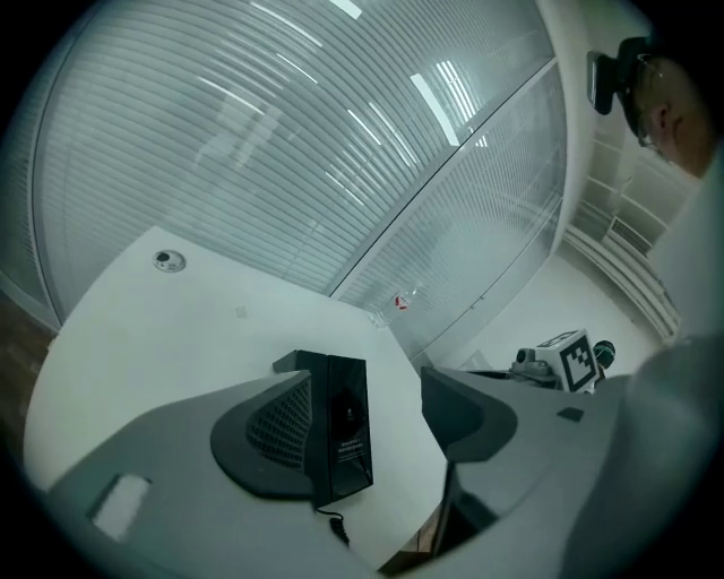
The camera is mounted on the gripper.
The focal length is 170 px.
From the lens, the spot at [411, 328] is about 1050 millimeters away.
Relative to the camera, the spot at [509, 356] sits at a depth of 1663 millimeters.
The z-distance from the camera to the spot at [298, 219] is 409 millimeters.
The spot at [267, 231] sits 392 millimeters from the camera.
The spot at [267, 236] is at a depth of 402 millimeters.
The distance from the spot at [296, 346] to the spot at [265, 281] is 192 millimeters.
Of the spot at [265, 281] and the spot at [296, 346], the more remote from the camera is the spot at [265, 281].
